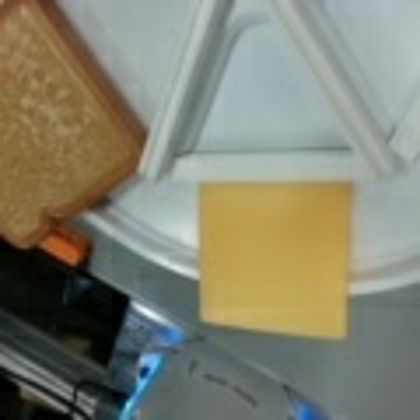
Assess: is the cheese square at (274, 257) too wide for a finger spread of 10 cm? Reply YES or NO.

NO

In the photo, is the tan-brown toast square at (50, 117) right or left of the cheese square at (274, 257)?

left

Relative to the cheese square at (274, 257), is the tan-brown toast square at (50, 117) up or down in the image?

up

